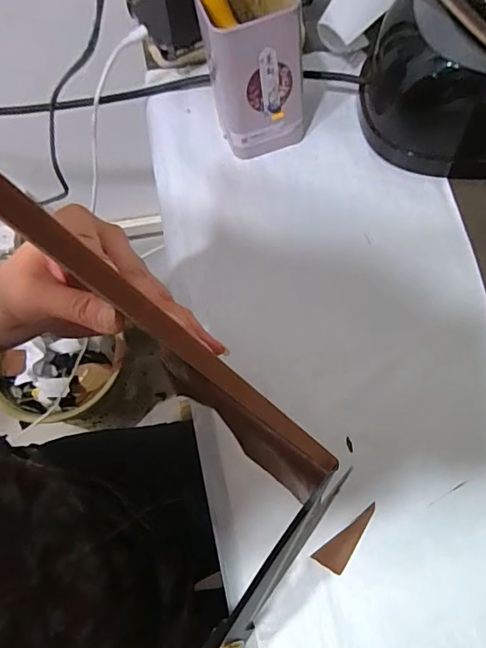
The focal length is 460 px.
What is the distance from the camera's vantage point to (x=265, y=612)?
29.9cm

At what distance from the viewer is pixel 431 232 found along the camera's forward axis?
0.417 metres

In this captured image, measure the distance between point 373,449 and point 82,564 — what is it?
0.235 metres

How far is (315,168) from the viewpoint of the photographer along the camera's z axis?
47.4 cm

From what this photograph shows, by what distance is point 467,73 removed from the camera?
1.309ft

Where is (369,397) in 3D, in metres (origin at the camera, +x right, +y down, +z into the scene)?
(0.106, 0.063, 0.362)

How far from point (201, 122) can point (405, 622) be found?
0.483m

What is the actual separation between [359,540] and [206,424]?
15.2cm

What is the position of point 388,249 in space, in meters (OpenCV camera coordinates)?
(0.135, -0.061, 0.421)

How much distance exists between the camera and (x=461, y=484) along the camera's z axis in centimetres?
31.5

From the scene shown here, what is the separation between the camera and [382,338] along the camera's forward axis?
38.6 centimetres

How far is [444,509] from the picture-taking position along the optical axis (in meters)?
0.310

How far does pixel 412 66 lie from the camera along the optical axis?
42.7 cm

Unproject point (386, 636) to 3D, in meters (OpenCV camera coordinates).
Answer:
(0.100, 0.221, 0.273)

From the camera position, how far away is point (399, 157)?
1.501ft

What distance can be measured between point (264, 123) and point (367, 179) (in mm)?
103

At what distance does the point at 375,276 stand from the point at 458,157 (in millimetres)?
135

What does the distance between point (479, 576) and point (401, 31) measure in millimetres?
462
